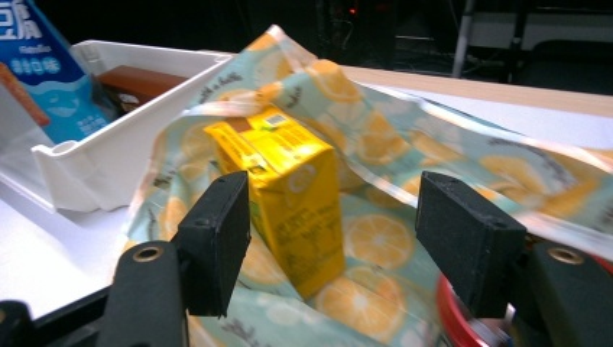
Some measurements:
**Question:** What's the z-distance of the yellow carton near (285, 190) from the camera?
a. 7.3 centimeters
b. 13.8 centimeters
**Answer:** b.

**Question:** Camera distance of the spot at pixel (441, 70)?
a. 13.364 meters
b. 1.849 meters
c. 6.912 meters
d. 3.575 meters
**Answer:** b.

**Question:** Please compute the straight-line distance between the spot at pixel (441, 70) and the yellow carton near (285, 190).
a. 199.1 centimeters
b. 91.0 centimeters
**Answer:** a.

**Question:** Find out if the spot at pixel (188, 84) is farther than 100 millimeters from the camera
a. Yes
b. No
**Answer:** a.

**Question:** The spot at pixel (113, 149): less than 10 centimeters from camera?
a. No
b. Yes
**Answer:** a.

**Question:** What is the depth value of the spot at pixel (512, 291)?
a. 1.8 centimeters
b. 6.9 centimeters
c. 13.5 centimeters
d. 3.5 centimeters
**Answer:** b.

